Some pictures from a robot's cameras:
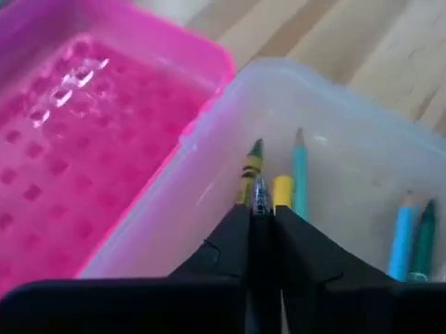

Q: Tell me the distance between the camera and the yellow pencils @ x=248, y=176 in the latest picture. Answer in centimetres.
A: 15 cm
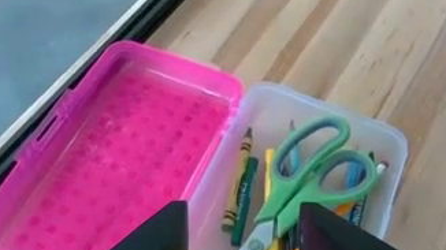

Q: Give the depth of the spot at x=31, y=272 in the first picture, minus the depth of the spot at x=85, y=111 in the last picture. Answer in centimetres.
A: -26 cm
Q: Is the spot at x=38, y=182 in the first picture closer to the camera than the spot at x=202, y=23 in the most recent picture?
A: yes
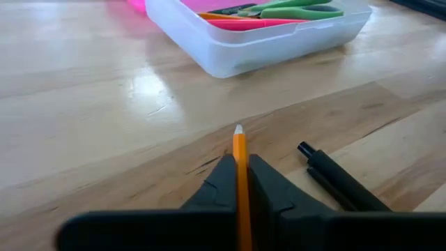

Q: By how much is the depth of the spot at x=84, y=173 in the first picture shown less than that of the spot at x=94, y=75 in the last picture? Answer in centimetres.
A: 6 cm
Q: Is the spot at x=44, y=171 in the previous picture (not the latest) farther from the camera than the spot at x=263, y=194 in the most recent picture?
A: yes
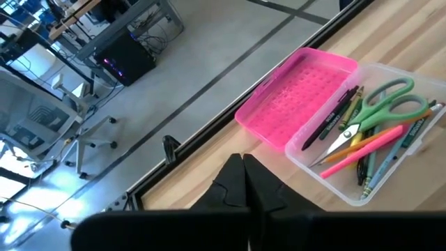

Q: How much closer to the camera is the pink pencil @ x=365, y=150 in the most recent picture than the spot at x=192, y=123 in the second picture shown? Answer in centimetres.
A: 8 cm
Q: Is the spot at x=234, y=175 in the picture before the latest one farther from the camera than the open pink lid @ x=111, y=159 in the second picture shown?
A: no
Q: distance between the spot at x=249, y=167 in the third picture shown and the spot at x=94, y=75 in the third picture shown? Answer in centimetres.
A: 20 cm
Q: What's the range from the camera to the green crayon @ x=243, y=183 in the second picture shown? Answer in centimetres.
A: 36 cm
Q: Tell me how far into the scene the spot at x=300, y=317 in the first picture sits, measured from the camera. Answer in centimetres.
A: 7 cm
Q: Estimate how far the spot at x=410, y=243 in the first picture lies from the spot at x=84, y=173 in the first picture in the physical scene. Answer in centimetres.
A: 16 cm
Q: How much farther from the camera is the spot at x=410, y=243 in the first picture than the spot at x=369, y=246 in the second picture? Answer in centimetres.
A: 5 cm
